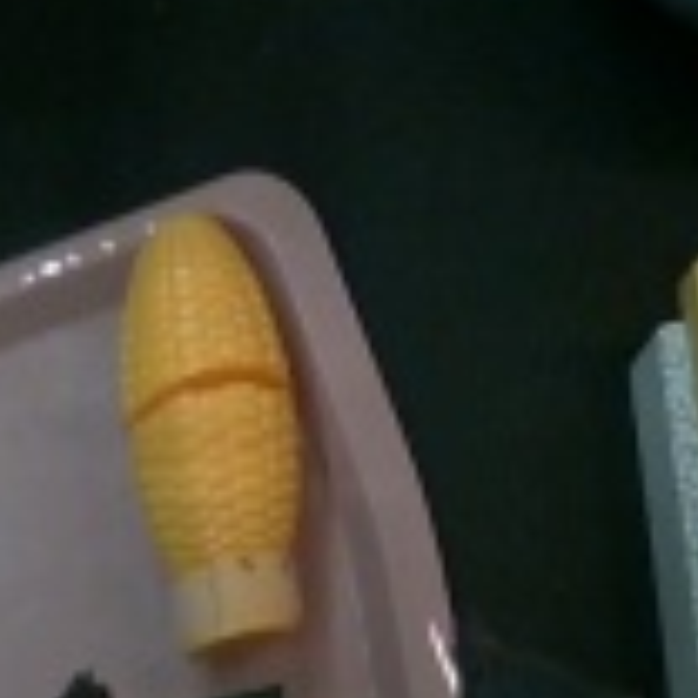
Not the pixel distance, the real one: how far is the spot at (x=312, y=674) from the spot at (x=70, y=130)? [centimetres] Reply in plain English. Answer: Around 12.6 cm, point to point.
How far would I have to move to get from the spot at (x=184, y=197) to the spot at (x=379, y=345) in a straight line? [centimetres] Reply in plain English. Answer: ~5.7 cm
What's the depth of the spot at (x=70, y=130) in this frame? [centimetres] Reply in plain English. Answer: The depth is 28.4 cm.
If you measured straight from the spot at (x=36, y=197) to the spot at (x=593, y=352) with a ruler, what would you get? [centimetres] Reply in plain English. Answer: Somewhere around 14.8 cm.
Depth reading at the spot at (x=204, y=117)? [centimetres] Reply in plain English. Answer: About 28.9 cm from the camera.
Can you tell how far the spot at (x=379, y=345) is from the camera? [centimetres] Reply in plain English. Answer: It's roughly 27.5 cm from the lens.
